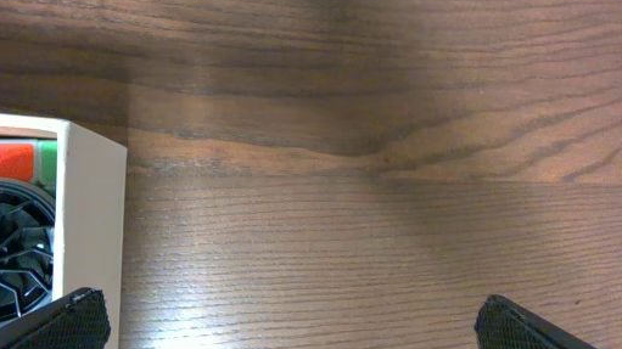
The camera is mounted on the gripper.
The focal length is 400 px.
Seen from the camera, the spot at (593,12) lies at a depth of 12.0in.
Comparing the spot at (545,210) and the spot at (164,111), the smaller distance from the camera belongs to the spot at (164,111).
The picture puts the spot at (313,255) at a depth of 9.5in.
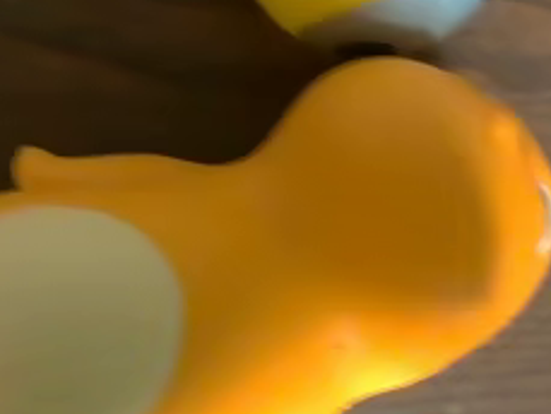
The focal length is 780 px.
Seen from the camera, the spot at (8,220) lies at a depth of 4.8in.
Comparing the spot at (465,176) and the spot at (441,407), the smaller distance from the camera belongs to the spot at (465,176).
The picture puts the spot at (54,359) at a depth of 4.4in.
